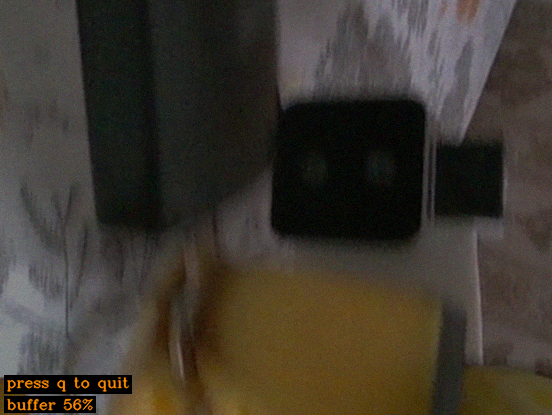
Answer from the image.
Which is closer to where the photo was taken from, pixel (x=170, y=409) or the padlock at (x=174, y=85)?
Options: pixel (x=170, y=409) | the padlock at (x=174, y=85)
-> the padlock at (x=174, y=85)
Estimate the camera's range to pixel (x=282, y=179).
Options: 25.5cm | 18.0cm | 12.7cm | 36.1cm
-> 18.0cm
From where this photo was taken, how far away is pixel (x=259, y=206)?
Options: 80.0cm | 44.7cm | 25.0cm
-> 25.0cm
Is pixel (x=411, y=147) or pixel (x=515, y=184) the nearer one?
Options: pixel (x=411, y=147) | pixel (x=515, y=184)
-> pixel (x=411, y=147)
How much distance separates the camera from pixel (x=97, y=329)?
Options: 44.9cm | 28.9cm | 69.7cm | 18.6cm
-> 18.6cm
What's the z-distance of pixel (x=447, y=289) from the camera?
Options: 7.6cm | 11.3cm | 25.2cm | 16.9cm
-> 16.9cm
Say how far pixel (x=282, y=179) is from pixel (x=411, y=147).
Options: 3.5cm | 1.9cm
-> 3.5cm
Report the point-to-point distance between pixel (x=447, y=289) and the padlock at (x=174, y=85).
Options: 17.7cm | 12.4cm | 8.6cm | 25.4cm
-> 12.4cm
